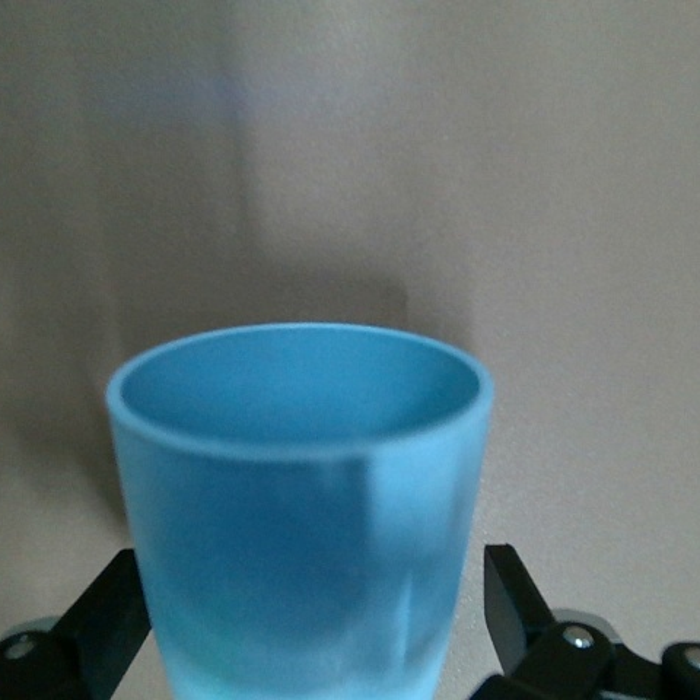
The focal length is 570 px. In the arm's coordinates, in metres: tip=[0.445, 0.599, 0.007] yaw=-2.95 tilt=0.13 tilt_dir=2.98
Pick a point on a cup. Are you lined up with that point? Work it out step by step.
Cup: pixel (302, 503)
Where the gripper would land: (319, 557)
Offset right in the image: about -0.006 m
Offset up in the image: about 0.042 m
Image right, in the arm's axes = (cos(yaw), sin(yaw)) = (cos(-2.95), sin(-2.95)) = (-0.982, -0.190)
Image up, in the arm's axes = (-sin(yaw), cos(yaw)) = (0.190, -0.982)
Move = offset right * image right + offset up * image up = -0.006 * (-0.982, -0.190) + 0.042 * (0.190, -0.982) = (0.014, -0.040) m
New position = tip + move = (0.445, 0.599) + (0.014, -0.040) = (0.459, 0.559) m
Length of the move = sqrt(0.014^2 + (-0.040)^2) = 0.042 m
Lined up (within 0.02 m)? 0.042 >= 0.02, so no
